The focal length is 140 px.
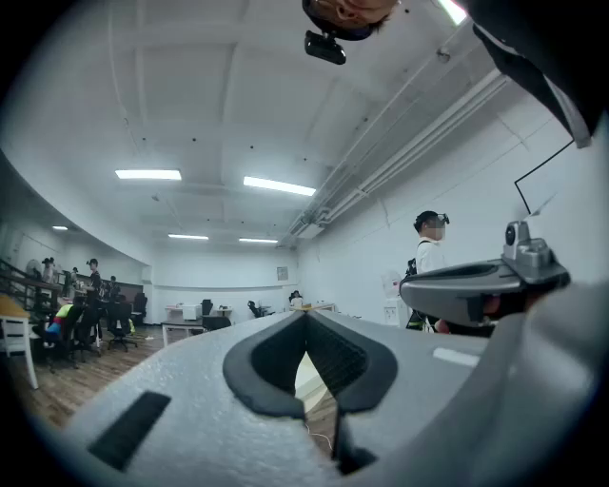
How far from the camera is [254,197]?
3342mm

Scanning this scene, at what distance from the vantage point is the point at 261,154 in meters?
2.521

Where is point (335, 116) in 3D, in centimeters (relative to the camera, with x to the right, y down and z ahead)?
(53.3, -208.7, 198.5)

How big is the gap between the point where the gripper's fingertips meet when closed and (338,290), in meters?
3.987

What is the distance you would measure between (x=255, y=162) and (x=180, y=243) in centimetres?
450.5

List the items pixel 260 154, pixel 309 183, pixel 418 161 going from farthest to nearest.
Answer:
pixel 309 183 > pixel 260 154 > pixel 418 161

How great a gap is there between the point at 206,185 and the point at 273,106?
84.87 inches

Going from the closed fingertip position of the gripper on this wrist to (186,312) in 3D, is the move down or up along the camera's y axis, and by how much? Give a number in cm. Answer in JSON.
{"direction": "down", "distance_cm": 131.6}

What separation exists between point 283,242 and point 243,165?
3553 mm

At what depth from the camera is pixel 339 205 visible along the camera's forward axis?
2.998 meters

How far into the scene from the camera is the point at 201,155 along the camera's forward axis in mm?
2222

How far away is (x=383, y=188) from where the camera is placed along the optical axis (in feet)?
8.709

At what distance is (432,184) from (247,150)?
10.740ft

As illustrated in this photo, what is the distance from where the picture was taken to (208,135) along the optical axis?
6.289 ft

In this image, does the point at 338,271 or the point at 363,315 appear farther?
the point at 338,271

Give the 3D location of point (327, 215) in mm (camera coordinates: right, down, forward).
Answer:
(572, -571, 3413)

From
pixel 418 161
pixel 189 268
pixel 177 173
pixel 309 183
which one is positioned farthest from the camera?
pixel 189 268

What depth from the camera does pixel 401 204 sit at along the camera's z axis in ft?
7.579

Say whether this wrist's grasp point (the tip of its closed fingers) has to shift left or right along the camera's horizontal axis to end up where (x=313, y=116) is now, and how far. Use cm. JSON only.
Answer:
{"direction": "right", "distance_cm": 15.0}

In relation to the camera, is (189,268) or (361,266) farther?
(189,268)

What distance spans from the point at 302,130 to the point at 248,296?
215.20 inches

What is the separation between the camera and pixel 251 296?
5.167m

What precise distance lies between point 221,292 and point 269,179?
4671 millimetres

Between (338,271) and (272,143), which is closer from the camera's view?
(272,143)

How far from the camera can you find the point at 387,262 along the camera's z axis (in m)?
2.512

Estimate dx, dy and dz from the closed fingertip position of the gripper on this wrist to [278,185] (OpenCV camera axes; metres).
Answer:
(-0.422, -0.929, 2.118)

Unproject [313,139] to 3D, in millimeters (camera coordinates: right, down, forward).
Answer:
(177, -1855, 2363)
